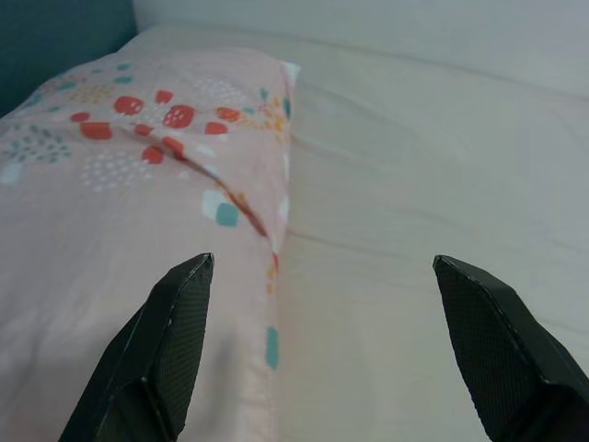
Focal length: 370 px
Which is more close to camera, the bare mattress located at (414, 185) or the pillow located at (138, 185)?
The pillow
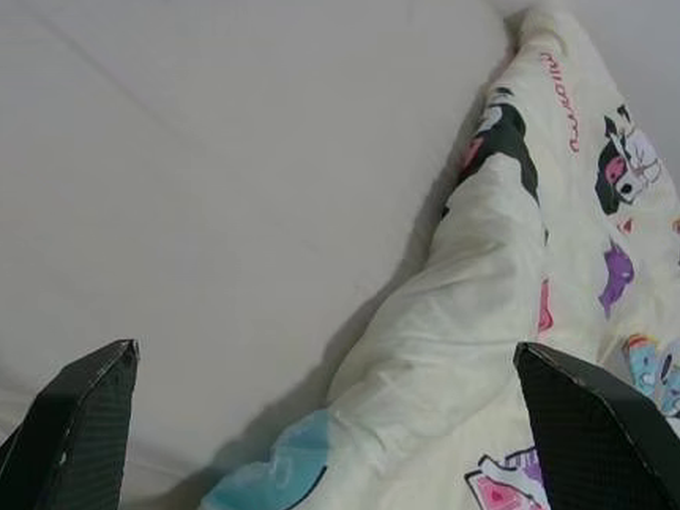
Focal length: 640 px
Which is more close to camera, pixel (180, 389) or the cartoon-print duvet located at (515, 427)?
Pixel (180, 389)
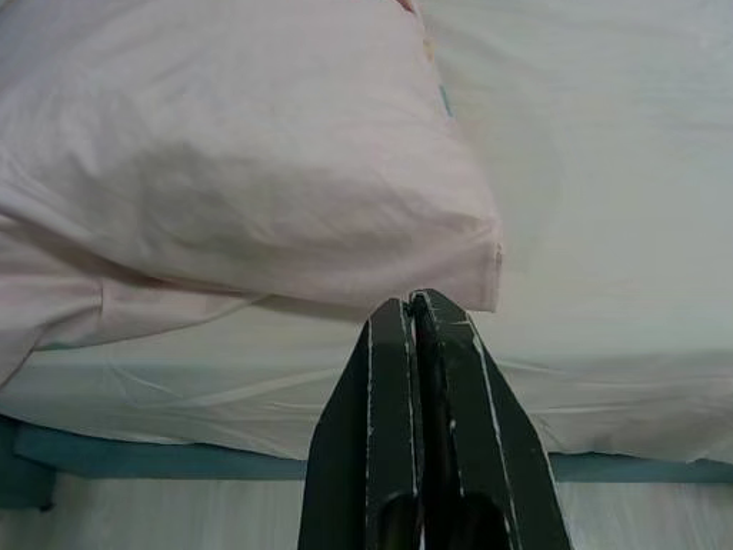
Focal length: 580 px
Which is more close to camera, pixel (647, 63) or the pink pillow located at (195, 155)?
The pink pillow located at (195, 155)
